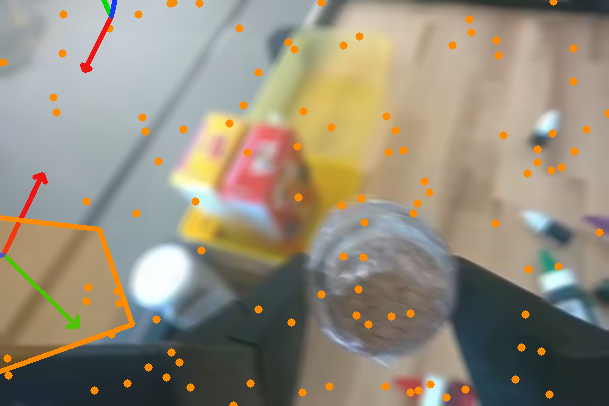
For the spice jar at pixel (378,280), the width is 4 cm.
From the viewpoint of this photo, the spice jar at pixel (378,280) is 8 cm away.
